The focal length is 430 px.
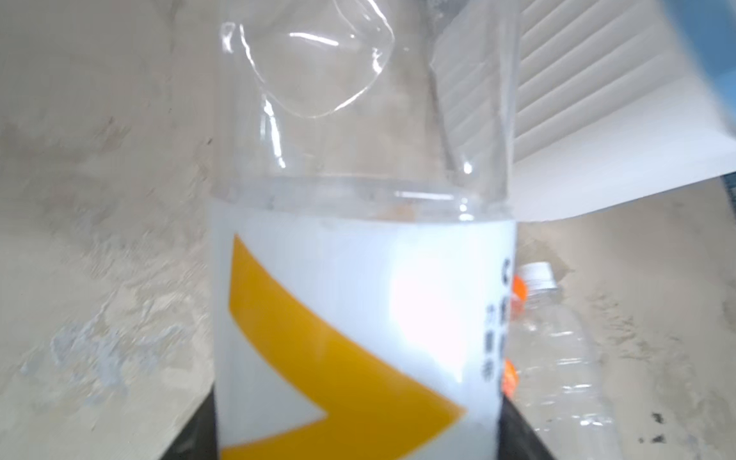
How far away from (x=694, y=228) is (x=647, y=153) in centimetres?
45.0

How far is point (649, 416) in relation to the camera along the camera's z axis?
457 mm

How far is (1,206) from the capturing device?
223 millimetres

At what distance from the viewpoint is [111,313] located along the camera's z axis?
239 mm

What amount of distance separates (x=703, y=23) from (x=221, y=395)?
272mm

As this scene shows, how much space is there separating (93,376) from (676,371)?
548mm

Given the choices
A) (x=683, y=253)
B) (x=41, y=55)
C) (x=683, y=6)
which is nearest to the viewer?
(x=683, y=6)

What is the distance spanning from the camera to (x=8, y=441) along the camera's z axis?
8.23 inches

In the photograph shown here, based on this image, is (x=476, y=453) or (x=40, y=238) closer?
(x=476, y=453)

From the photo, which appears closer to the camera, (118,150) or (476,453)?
(476,453)

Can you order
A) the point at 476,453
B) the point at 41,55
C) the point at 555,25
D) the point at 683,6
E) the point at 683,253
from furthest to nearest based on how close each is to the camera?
1. the point at 683,253
2. the point at 555,25
3. the point at 41,55
4. the point at 683,6
5. the point at 476,453

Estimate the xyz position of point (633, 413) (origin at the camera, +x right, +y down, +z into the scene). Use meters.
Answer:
(0.250, 0.157, 0.445)

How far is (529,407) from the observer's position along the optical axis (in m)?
0.35

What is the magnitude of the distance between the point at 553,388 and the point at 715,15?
0.25m

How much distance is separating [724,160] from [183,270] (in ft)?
1.10

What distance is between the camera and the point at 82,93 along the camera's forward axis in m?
0.25

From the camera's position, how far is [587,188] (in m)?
0.33

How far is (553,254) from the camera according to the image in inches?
17.58

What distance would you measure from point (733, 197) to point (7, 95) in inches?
39.31

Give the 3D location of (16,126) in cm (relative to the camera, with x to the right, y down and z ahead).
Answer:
(-20.1, -5.5, 23.3)

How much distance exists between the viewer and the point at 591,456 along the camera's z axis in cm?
32.3

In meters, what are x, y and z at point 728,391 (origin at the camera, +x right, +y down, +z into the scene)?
(0.416, 0.168, 0.545)

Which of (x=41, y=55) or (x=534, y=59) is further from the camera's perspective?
(x=534, y=59)
